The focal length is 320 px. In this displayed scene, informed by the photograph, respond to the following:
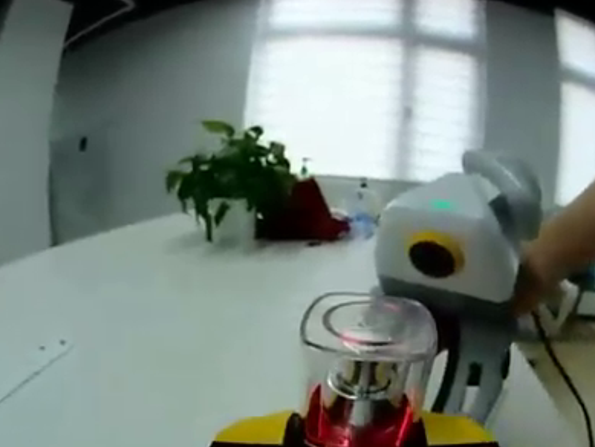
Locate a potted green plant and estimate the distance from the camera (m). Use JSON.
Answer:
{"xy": [233, 178], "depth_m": 0.807}

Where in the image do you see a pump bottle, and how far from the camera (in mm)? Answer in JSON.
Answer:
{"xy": [363, 423], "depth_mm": 77}

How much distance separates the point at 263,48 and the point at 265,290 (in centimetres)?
235.1

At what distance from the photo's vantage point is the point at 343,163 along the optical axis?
2336mm

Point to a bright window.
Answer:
(370, 71)

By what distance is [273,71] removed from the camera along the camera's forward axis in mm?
2350

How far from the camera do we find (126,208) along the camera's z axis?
2.74 m

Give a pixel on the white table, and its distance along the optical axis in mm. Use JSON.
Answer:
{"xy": [126, 346], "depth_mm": 352}

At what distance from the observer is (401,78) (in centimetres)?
216.6

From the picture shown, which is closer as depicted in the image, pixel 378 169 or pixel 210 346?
pixel 210 346

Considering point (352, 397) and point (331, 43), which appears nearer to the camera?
point (352, 397)

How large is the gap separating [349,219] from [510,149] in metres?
1.76

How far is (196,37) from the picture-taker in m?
2.43

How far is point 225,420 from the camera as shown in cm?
24.4

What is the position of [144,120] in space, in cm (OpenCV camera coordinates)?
(-138.7, -95.0, 259.8)

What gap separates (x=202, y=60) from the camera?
2442 millimetres

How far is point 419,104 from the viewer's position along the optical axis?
2.16m

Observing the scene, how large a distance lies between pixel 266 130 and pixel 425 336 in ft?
8.09

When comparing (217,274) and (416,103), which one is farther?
(416,103)

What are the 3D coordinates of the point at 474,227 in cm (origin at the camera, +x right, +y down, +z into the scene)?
(7.3, 0.0, 12.1)

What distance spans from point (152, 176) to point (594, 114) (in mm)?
3815
